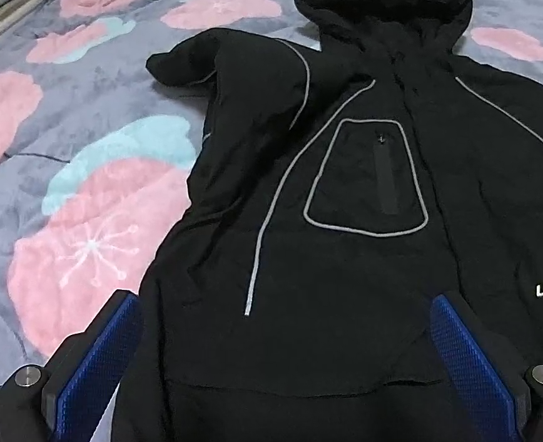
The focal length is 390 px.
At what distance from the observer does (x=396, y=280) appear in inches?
11.07

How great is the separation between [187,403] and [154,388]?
2.5cm

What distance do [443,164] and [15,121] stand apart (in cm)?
63.4

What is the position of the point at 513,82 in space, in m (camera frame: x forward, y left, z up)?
(0.448, -0.345, 0.191)

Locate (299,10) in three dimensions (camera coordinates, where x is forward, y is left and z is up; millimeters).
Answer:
(554, -43, 337)

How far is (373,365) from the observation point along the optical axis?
0.773 feet

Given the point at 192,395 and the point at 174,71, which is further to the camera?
the point at 174,71

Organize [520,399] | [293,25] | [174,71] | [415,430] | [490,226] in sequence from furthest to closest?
[293,25] → [174,71] → [490,226] → [415,430] → [520,399]

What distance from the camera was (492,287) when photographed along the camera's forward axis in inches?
10.78

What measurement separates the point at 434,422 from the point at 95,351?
0.21 m

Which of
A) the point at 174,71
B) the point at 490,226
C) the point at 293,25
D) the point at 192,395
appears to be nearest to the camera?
the point at 192,395

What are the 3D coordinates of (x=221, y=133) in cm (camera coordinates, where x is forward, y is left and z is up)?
(32.1, 4.3, 7.4)

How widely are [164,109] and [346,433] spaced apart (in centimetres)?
43.5

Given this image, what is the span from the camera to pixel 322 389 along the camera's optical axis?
23.2cm

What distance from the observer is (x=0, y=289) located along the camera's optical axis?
31.4cm

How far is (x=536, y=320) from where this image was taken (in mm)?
245

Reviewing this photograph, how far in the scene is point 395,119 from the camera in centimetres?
42.6

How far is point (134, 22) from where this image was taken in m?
0.72

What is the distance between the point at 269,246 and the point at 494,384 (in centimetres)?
25.6

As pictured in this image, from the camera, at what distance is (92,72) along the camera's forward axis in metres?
0.58

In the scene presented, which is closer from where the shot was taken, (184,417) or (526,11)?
(184,417)

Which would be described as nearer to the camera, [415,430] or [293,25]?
[415,430]

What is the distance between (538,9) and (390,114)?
0.66 metres
